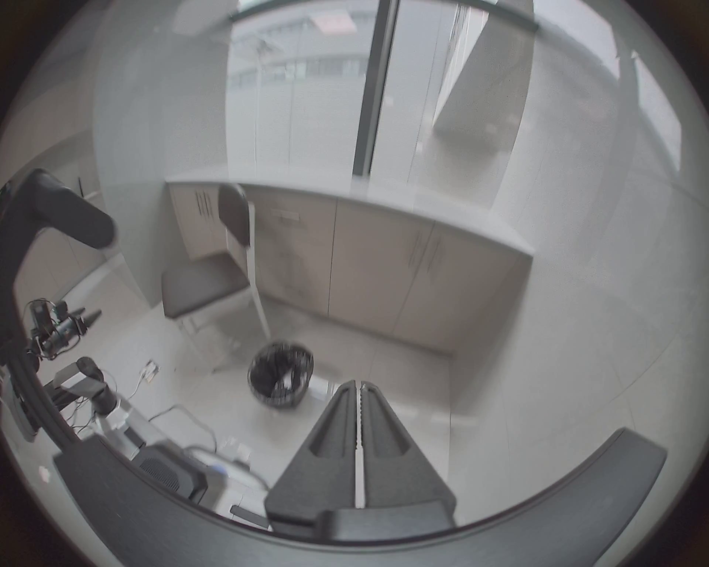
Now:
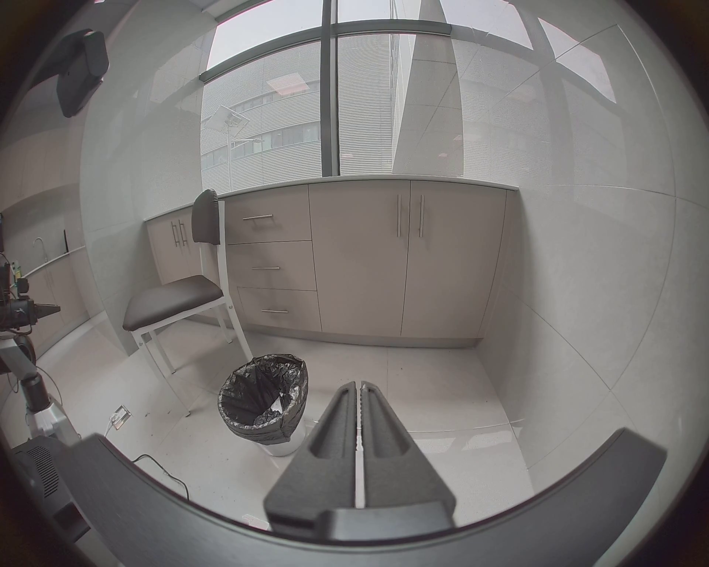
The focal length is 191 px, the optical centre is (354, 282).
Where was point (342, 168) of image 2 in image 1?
[375, 158]
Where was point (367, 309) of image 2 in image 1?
[368, 309]
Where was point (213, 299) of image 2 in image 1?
[240, 288]
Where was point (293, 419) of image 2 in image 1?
[300, 394]
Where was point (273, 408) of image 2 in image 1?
[284, 381]
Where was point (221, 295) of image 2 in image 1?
[247, 284]
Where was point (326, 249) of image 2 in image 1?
[344, 257]
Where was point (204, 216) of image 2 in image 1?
[234, 216]
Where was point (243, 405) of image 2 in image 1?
[263, 379]
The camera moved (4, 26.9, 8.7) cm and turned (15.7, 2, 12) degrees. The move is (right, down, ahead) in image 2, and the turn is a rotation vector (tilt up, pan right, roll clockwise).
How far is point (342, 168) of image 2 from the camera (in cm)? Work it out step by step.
Same point in image 1: (375, 158)
Lens distortion: too large to triangulate
Estimated depth ≈ 108.3 cm
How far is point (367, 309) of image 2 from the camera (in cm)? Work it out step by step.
Same point in image 1: (368, 309)
Lens distortion: small
Without the rotation = (368, 309) rotated by (-15.7, -2, -12) degrees = (374, 362)
Disparity in y = 362 − 309 = 53 px
Pixels from centre = 362 − 282 = 80 px
Depth = (focal length × move down − pixels from centre × move ahead) / disparity = (191 × 26.9 − 80 × 8.7) / 53 = (5137.9 − 696) / 53 = 4441.9 / 53 = 83.8 cm
